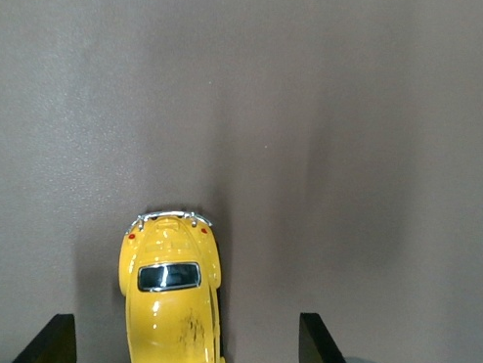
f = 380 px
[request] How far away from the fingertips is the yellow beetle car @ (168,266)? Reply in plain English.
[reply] The yellow beetle car @ (168,266) sits 28 mm from the gripper's fingertips.
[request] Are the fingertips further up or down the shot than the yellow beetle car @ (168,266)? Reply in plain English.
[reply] The fingertips are further down in the shot.
